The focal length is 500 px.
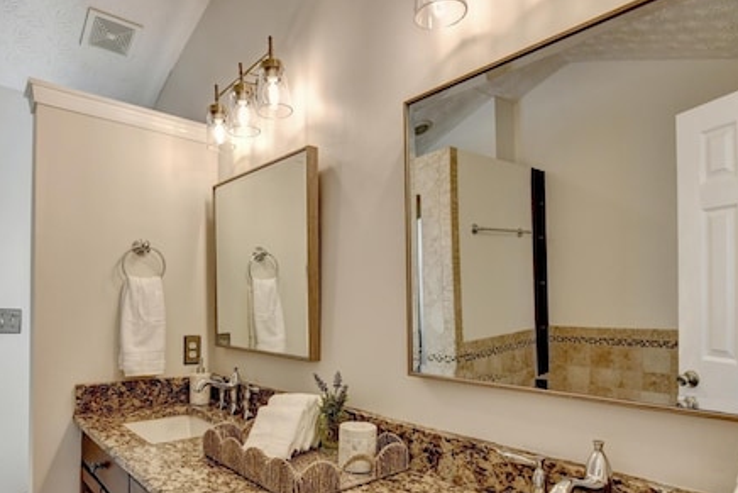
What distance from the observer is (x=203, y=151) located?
218cm

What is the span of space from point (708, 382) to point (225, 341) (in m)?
1.66

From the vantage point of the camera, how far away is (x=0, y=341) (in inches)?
93.3

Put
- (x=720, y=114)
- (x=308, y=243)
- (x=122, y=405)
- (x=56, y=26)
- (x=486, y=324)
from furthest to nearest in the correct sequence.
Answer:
(x=56, y=26)
(x=122, y=405)
(x=308, y=243)
(x=486, y=324)
(x=720, y=114)

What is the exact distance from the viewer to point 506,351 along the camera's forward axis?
41.5 inches

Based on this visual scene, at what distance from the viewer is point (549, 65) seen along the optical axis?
104cm

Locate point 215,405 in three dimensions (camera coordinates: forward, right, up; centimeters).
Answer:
(192, -62, -64)

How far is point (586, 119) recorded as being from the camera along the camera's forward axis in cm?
100

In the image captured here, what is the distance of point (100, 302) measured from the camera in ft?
6.02

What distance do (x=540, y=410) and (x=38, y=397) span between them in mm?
1667

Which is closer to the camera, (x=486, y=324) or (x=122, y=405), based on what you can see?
(x=486, y=324)

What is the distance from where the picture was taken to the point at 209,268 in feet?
7.07

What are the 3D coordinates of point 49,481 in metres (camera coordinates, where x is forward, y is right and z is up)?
(1.65, -1.14, -0.84)

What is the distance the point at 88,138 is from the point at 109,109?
14 cm

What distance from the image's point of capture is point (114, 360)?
1.85 meters

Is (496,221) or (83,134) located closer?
(496,221)

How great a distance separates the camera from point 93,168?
186cm

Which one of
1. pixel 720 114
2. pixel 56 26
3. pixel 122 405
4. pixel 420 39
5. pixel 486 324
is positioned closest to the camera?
pixel 720 114

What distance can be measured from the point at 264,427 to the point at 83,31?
6.59 feet

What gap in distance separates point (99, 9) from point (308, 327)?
170cm

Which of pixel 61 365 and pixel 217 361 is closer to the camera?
pixel 61 365

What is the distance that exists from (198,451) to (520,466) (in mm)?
840

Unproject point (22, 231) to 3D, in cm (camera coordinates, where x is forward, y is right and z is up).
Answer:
(249, -179, 7)
